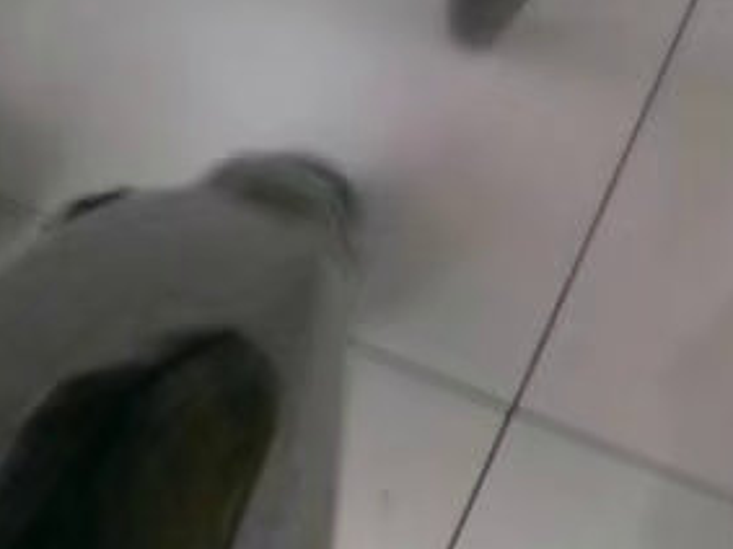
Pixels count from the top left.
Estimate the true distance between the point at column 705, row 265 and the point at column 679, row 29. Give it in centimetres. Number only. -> 13.8
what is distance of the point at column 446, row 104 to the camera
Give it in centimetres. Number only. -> 58.8
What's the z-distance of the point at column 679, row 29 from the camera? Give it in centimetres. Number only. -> 58.2
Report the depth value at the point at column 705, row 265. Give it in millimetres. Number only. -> 602
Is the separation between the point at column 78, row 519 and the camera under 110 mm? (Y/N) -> Y
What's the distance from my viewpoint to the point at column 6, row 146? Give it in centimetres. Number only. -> 60.3
